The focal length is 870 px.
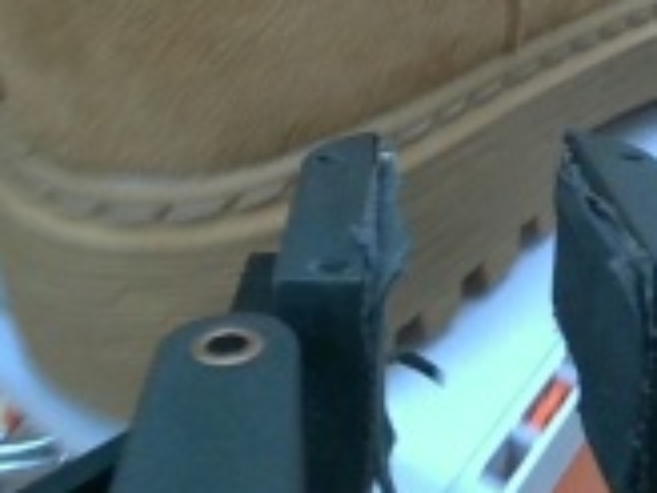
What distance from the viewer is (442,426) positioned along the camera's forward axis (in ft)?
0.48

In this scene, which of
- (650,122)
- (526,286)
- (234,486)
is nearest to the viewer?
(234,486)

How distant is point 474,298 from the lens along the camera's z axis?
6.60 inches

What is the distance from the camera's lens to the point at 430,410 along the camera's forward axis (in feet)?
0.49

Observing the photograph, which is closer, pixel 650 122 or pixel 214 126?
pixel 214 126

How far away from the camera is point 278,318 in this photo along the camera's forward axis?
7.7 cm

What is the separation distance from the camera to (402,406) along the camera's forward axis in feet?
0.50

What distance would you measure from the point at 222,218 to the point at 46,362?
0.05 m

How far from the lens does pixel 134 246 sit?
0.15 metres

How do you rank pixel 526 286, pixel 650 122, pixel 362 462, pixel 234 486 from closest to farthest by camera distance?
pixel 234 486, pixel 362 462, pixel 526 286, pixel 650 122

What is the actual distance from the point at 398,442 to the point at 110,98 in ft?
0.24

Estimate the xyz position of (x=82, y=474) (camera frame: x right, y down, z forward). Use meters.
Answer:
(-0.018, 0.017, 0.069)

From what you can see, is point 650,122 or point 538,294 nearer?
point 538,294

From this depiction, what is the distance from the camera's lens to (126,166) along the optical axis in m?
0.15

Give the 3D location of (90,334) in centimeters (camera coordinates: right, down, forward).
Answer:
(-4.1, 1.5, 15.8)

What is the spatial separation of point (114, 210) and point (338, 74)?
4.4 centimetres

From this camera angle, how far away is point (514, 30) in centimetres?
16.2

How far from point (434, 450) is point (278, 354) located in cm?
8.1

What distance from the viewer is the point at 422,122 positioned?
0.15 metres

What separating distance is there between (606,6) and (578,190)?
97 millimetres

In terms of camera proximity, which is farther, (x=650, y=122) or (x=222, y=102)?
(x=650, y=122)

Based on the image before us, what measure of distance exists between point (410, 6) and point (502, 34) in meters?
0.02

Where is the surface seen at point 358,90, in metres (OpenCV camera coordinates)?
(0.005, -0.028, 0.151)
